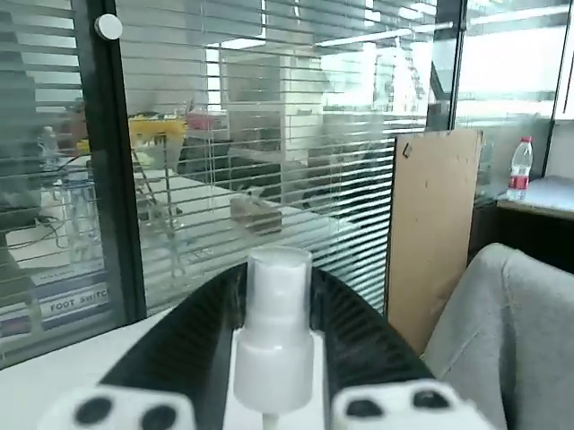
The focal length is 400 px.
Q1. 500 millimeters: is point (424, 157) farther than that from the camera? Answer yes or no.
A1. Yes.

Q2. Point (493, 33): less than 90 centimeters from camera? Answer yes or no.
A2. No.

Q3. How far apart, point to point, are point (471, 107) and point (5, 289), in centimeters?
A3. roughly 110.6 centimeters

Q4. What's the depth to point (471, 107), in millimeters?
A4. Around 1108 millimeters.

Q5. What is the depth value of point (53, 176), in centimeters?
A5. I'd say 53.3 centimeters.

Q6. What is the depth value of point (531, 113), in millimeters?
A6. Roughly 1328 millimeters.

